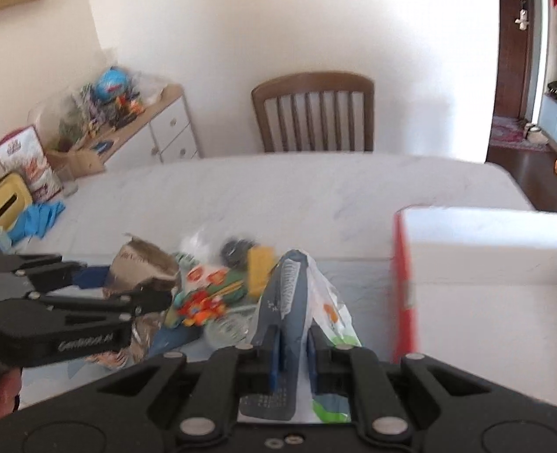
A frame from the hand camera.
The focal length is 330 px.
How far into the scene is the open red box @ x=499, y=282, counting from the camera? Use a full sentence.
The distance between the lens and the open red box @ x=499, y=282 is 33 centimeters.
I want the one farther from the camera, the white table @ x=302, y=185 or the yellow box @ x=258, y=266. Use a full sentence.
Given the white table @ x=302, y=185 and the yellow box @ x=258, y=266, the farther one from the lens is the white table.
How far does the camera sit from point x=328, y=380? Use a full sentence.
Point x=328, y=380 is at a depth of 9 centimeters.
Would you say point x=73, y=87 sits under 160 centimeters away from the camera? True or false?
True
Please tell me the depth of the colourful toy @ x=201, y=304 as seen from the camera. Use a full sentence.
The range from the camera to the colourful toy @ x=201, y=304 is 34 centimeters.
